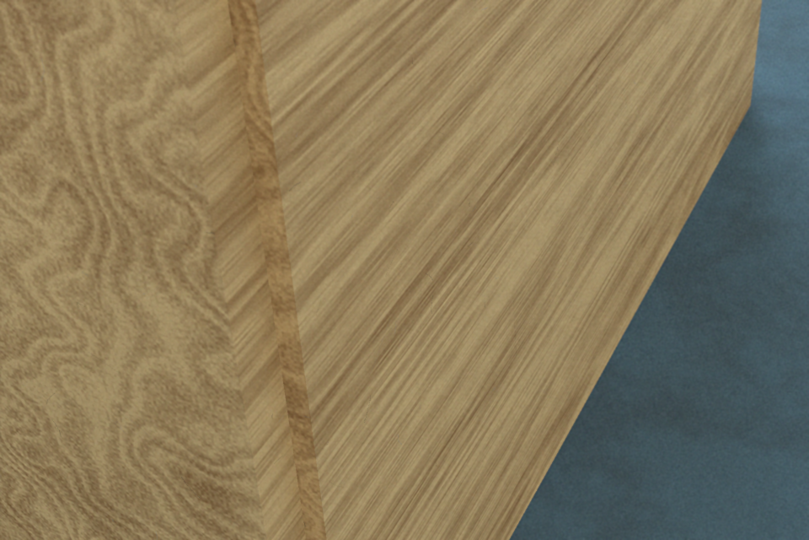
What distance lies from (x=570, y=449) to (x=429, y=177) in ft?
0.384

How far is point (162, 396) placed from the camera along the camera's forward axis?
0.551 ft

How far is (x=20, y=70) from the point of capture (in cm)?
14.6

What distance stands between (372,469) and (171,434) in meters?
0.035

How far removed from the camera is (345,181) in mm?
165

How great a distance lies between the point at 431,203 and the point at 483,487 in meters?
0.073

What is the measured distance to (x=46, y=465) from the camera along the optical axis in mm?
190

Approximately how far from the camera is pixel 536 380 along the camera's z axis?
261 millimetres

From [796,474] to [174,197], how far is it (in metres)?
0.178

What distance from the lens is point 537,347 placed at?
256mm

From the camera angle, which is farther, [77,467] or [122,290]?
[77,467]

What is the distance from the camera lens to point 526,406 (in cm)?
25.8

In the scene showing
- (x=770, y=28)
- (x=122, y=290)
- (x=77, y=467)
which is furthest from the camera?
(x=770, y=28)

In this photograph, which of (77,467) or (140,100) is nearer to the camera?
(140,100)

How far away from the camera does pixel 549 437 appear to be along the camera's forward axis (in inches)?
10.97

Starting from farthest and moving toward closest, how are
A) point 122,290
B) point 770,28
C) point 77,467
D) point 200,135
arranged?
point 770,28, point 77,467, point 122,290, point 200,135

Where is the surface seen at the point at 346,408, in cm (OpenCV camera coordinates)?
(-0.8, 1.9, 18.1)

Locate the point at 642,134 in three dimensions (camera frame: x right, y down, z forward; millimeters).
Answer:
(53, -30, 293)

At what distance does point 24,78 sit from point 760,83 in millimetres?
312

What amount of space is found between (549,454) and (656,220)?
0.073 meters

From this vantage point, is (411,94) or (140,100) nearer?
(140,100)

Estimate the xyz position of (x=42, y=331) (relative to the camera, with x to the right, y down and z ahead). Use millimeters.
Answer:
(-47, 8, 172)

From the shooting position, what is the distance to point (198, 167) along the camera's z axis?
142 mm
